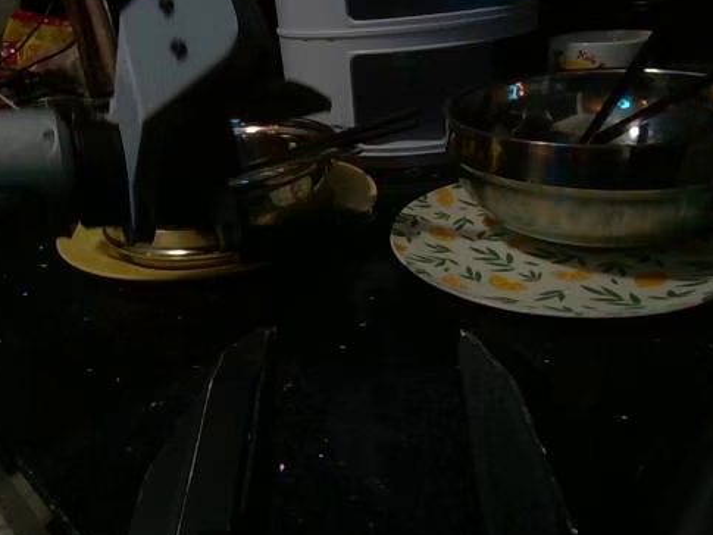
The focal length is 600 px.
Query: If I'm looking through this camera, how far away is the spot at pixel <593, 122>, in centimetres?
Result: 34.3 centimetres.
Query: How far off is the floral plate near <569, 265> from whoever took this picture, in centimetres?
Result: 31.2 centimetres.
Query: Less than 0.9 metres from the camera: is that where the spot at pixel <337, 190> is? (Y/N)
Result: Y.
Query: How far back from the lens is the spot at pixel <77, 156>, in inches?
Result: 9.1 inches.
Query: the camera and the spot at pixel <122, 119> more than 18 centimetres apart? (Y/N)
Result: Y.
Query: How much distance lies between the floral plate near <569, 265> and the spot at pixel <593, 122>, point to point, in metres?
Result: 0.090 metres.
